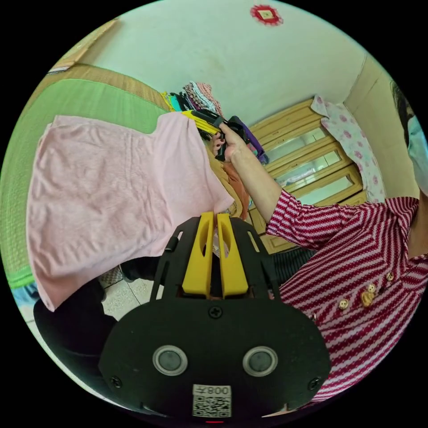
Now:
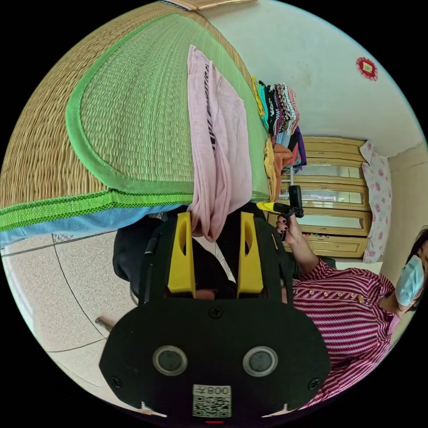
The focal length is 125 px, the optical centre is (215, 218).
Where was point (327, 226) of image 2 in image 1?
[319, 201]
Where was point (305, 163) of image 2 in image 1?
[262, 151]
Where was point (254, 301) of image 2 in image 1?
on the gripper
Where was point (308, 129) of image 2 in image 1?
[250, 117]
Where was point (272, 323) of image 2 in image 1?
on the gripper
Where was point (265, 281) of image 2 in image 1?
on the gripper
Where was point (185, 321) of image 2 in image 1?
on the gripper
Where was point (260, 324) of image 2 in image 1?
on the gripper
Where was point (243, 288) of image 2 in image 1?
on the gripper
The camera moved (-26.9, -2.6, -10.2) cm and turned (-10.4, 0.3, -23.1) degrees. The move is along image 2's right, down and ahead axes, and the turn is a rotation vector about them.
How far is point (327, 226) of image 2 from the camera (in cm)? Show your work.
Match in image 1: (319, 201)
Lens distortion: too large to triangulate
Depth ~ 140.0 cm
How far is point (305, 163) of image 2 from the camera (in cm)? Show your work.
Match in image 1: (262, 151)
Lens distortion: too large to triangulate
Depth ~ 127.0 cm
